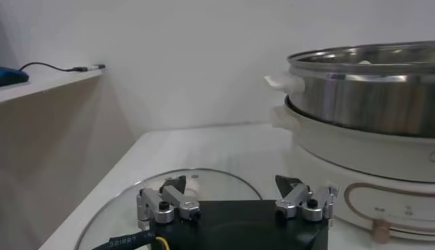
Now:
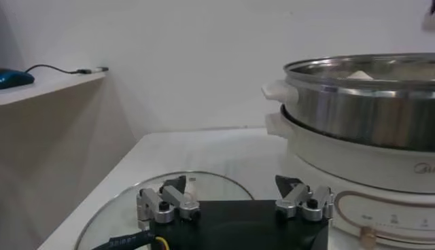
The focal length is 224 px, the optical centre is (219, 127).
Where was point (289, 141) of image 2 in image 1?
[295, 133]
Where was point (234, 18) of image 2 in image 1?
[233, 11]
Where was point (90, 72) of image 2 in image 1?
[87, 69]
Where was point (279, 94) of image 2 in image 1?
[283, 84]
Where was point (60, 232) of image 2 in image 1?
[59, 234]
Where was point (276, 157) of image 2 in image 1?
[279, 152]
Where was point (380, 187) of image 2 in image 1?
[393, 177]
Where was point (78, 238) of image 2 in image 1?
[78, 239]
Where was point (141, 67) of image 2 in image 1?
[139, 64]
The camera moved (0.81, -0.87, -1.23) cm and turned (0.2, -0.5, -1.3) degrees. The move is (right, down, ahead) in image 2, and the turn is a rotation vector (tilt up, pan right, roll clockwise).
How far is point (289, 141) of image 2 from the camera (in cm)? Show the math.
In image 1: (295, 133)
Lens distortion: small
Corrected for the turn = (295, 133) rotated by (-0.2, 0.5, 1.3) degrees = (297, 136)
Parallax in x = 297 - 289 = 8 px, too small to triangulate
Depth ≈ 36.1 cm
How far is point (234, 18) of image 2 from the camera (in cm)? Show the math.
In image 1: (233, 11)
Lens distortion: small
Corrected for the turn = (233, 11) rotated by (-0.2, 0.5, 1.3) degrees = (238, 12)
Parallax in y = 12 - 18 = -6 px, too small to triangulate
Depth ≈ 60.0 cm
